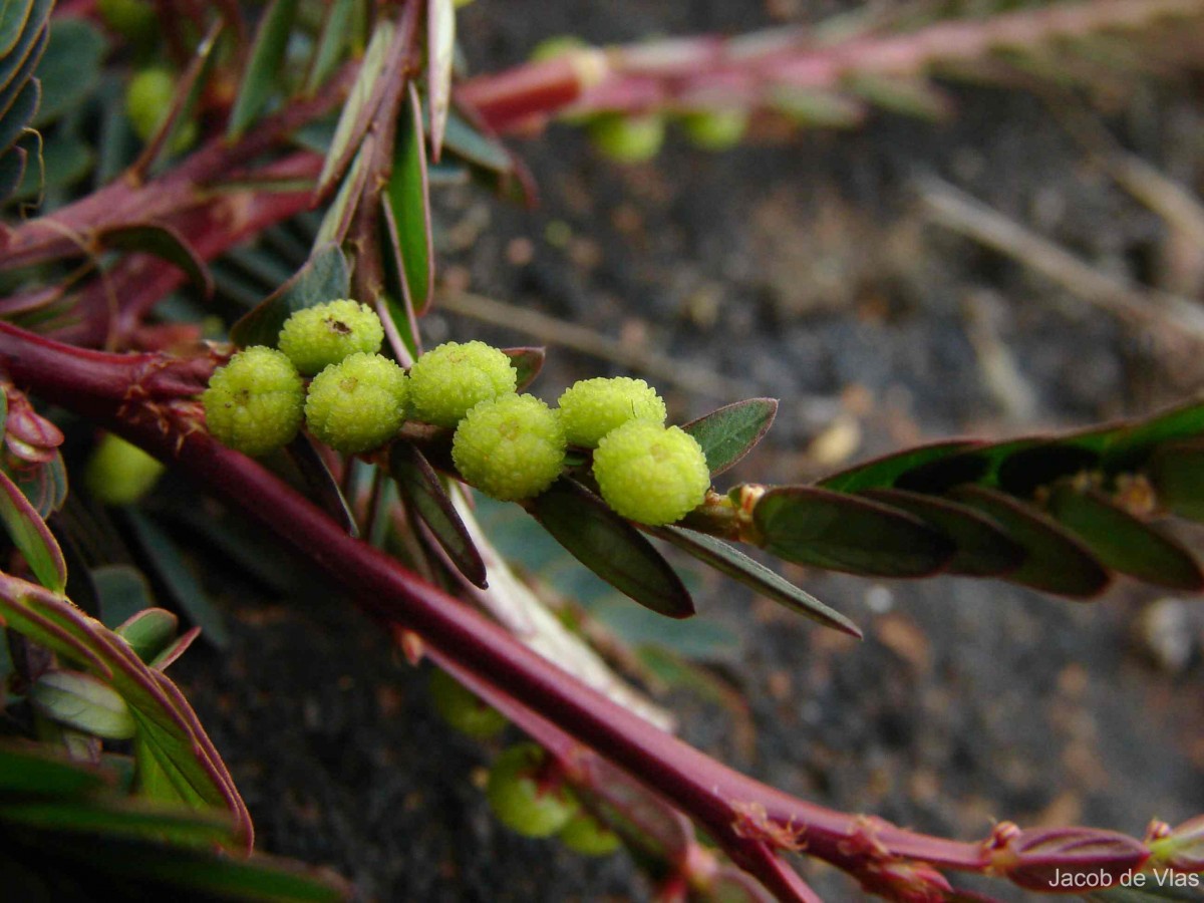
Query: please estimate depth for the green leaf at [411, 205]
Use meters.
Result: About 0.041 m from the camera.
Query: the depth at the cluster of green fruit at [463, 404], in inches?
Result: About 1.3 in.
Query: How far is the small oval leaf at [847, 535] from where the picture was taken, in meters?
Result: Roughly 0.035 m from the viewpoint.
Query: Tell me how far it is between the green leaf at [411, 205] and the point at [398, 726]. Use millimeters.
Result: roughly 20 mm
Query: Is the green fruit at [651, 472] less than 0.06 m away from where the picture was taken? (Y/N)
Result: Y
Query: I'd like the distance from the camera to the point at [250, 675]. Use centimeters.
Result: Roughly 5.1 cm from the viewpoint.
